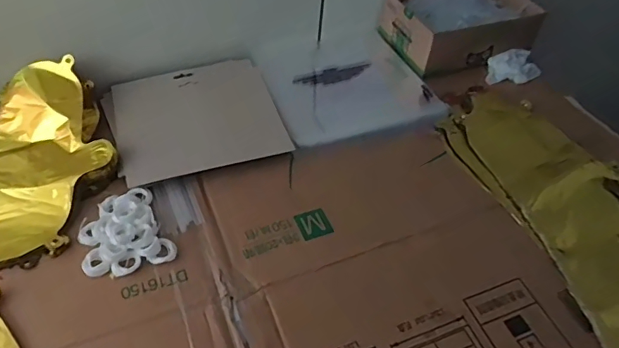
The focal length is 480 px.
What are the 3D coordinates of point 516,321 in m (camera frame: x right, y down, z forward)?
(0.192, 0.138, 0.485)

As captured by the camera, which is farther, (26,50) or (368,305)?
(26,50)

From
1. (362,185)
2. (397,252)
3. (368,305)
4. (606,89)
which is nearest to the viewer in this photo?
(368,305)

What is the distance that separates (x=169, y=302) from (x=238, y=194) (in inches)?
5.52

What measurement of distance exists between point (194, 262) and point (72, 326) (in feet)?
0.406

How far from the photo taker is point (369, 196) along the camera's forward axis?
570 mm

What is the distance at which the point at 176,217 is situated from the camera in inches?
20.21

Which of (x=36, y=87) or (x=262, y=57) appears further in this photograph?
(x=262, y=57)

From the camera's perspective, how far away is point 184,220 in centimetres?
51.3

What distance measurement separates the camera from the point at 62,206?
0.493 metres

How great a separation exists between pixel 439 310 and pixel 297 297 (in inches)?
5.36

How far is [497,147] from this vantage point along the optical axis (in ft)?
2.066

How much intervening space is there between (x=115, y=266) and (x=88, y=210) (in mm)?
80

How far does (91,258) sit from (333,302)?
9.50 inches

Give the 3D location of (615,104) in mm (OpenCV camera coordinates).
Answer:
(486, -114, 820)

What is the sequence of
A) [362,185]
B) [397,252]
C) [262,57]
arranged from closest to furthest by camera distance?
1. [397,252]
2. [362,185]
3. [262,57]

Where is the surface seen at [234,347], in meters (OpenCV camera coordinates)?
(-0.068, 0.154, 0.436)

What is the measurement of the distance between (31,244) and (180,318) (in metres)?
0.176

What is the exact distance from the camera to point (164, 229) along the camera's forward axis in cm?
50.2

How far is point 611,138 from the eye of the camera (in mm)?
665

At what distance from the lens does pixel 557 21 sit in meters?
0.716

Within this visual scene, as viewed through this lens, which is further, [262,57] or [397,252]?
[262,57]

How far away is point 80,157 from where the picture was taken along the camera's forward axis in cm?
52.5
